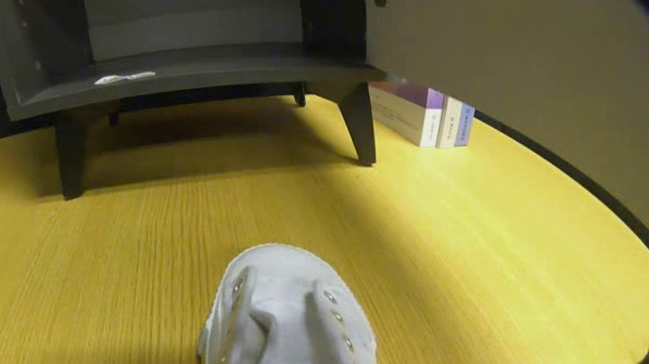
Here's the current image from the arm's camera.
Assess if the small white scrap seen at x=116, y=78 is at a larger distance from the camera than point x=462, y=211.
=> No
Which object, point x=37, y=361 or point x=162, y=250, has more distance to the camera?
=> Point x=162, y=250
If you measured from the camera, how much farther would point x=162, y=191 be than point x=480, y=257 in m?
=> 0.043m
